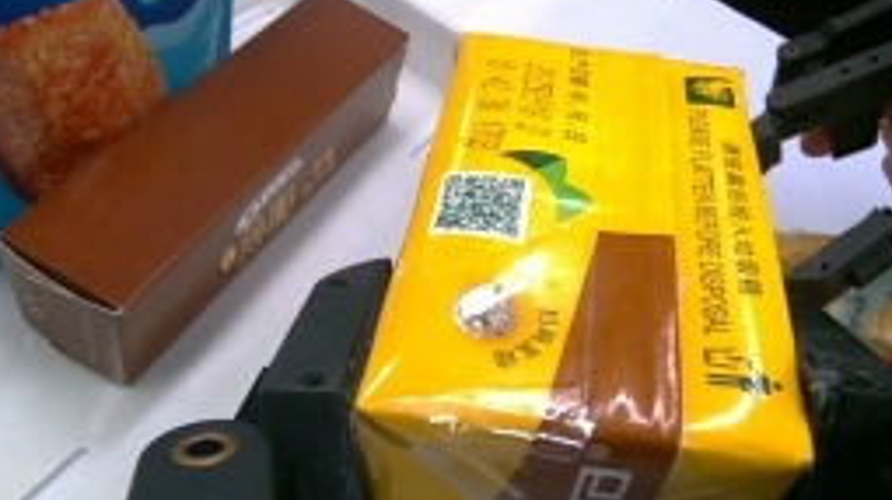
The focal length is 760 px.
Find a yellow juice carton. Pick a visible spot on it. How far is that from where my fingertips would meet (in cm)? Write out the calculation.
Where the fingertips would meet: pixel (536, 361), depth ~ 11.4 cm
Yellow juice carton: pixel (582, 351), depth ~ 7.7 cm
Forward = object depth - fingertip depth = 7.7 - 11.4 = -3.7 cm
Right of the fingertips ~ 0.2 cm
Down from the fingertips ~ -0.3 cm
Distance = sqrt(forward**2 + right**2 + down**2) = sqrt((-3.7)**2 + 0.2**2 + (-0.3)**2) = 3.7 cm
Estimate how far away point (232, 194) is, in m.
0.27
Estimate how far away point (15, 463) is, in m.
0.25
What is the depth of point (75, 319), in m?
0.24
